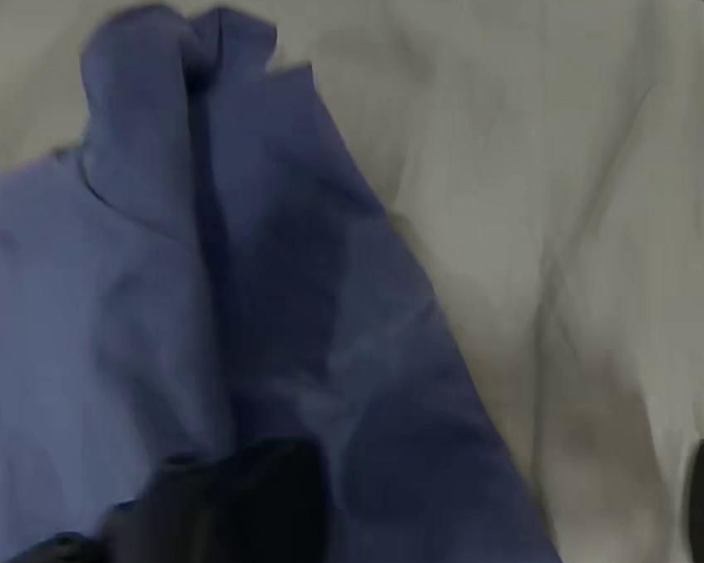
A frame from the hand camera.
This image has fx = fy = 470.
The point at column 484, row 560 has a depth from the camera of 0.10 m.
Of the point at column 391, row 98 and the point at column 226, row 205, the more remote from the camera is the point at column 391, row 98.
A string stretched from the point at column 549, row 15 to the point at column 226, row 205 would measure 0.16 m.
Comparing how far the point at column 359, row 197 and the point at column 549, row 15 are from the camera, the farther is the point at column 549, row 15.
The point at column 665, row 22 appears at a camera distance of 0.16 m.
